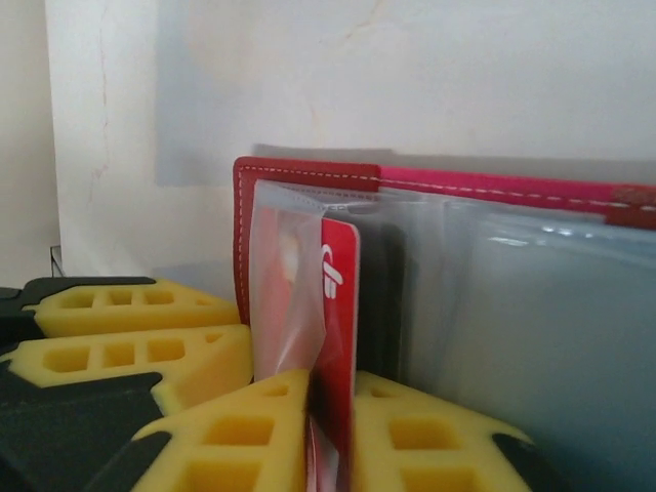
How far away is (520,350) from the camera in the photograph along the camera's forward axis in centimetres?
6.7

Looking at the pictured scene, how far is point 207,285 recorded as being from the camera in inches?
6.50

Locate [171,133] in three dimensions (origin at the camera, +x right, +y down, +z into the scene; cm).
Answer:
(-6.9, -5.0, 17.9)

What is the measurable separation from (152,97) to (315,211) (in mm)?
151

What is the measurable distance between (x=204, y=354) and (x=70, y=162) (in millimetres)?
336

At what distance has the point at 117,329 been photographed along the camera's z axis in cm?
12.3

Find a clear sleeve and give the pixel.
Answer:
[282, 277]

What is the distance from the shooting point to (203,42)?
0.148m

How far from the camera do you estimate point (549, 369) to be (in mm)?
64

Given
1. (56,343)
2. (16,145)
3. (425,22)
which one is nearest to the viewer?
(425,22)

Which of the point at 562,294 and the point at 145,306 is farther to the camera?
the point at 145,306

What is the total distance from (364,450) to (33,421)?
0.073 m

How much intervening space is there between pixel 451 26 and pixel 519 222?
0.130ft

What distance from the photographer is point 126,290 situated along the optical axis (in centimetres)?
13.5

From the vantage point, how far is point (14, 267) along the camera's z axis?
477mm

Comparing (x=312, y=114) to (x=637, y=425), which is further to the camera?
(x=312, y=114)

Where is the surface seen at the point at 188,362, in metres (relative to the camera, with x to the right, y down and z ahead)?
(-0.037, 0.031, 0.107)

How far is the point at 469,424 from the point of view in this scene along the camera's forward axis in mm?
67
